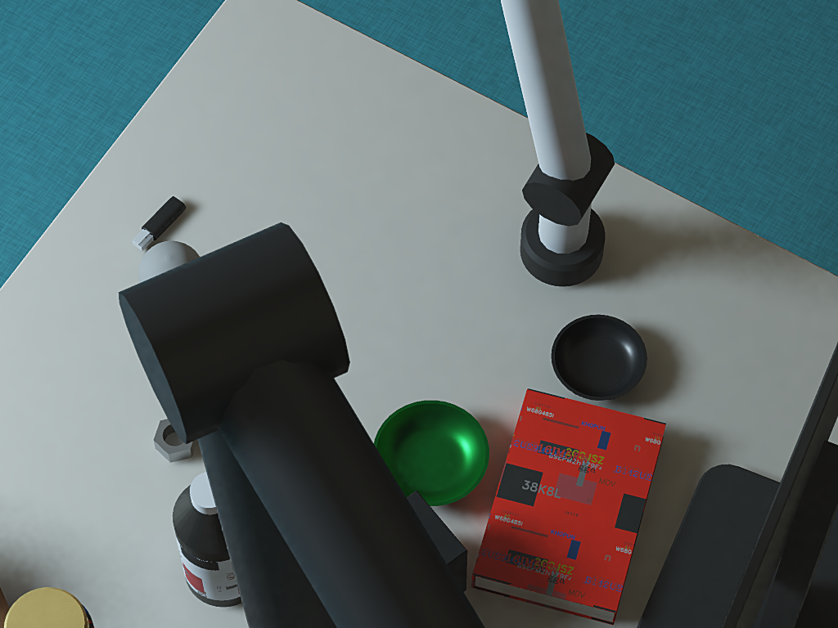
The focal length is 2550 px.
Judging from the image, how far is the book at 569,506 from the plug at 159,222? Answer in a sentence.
The 3D distance between the book at 569,506 and the plug at 159,222 comes to 0.44 metres.
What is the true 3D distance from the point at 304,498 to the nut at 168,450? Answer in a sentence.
Going straight from the point at 304,498 to the nut at 168,450 covers 0.75 metres.
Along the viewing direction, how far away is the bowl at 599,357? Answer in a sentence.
The bowl at 599,357 appears at a camera distance of 2.17 metres.
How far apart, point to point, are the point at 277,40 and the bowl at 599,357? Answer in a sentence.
distance from the point at 277,40 to the bowl at 599,357 is roughly 0.43 metres
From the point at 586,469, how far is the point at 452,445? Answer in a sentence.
The point at 586,469 and the point at 452,445 are 0.12 metres apart.
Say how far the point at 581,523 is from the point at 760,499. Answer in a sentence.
As the crow flies, the point at 581,523 to the point at 760,499 is 0.15 metres.
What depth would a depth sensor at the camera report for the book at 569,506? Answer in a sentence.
From the lens, the book at 569,506 is about 2.08 metres away.
